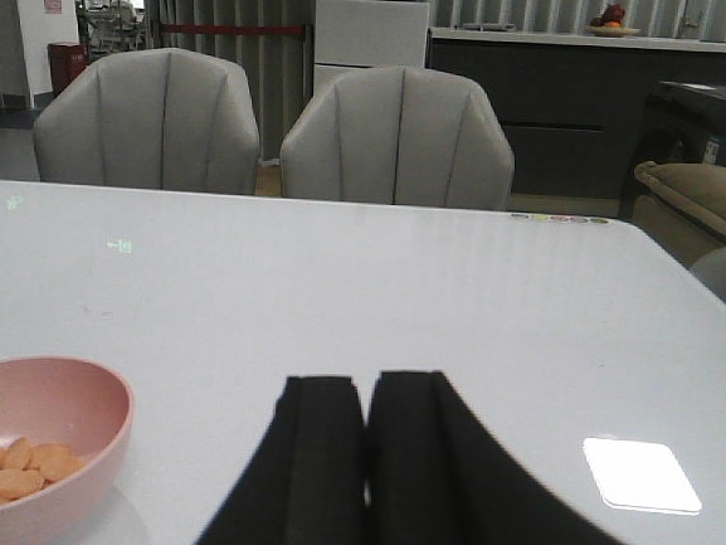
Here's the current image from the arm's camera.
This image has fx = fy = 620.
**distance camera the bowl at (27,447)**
0.367m

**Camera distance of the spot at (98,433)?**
0.381m

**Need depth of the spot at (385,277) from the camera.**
0.669m

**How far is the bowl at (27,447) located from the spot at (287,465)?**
0.342m

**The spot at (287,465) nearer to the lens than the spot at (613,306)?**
yes

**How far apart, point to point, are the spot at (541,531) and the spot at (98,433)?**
0.364m

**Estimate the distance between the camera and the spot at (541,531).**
0.073m

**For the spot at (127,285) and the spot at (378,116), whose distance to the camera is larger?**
the spot at (378,116)

